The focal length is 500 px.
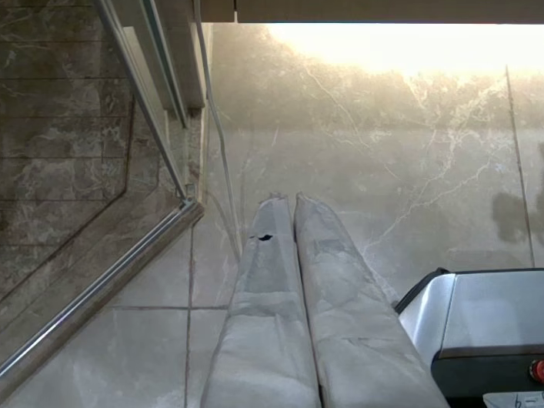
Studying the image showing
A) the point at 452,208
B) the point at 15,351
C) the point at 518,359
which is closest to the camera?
the point at 518,359

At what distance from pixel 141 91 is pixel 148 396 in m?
0.472

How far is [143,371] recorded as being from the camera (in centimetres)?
72.6

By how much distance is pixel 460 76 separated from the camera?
88.5 centimetres

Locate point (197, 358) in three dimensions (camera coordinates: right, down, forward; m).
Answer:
(-0.115, 0.233, 0.738)

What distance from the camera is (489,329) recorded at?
54.3cm

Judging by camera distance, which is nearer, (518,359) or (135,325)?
(518,359)

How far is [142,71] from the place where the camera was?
0.490 m

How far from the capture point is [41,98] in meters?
0.843

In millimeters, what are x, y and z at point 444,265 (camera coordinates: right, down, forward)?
(265, 97, 790)

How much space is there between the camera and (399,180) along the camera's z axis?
83.2cm

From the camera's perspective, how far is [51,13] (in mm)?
893

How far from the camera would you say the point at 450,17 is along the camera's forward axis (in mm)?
704

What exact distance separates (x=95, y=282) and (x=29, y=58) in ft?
1.387

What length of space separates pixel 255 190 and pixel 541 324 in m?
0.435

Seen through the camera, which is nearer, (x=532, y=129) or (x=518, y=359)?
(x=518, y=359)

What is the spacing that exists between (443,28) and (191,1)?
47.2 cm

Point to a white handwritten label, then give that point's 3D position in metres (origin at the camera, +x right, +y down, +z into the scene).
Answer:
(538, 401), at (0.278, 0.207, 0.525)
